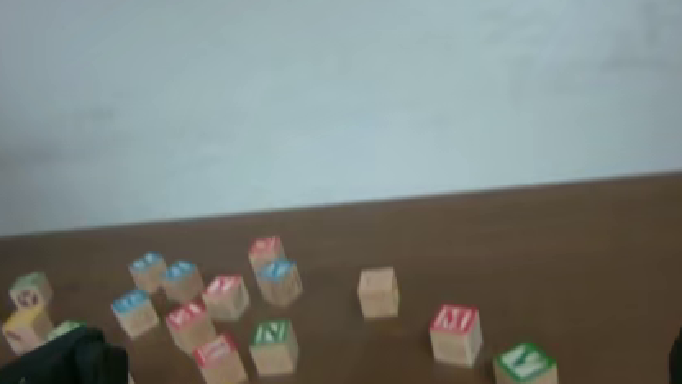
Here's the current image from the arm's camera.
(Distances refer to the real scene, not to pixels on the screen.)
How far is it from point [69, 40] over to point [643, 187]?

72.4cm.

How far is it from point [558, 41] over to point [123, 118]?

56.3cm.

How far is it from point [141, 69] over to point [238, 217]?

23.3cm.

From the camera, how far is point [69, 40]?

69.7cm.

Tell me the distance from the camera to point [141, 69].

69.2cm.

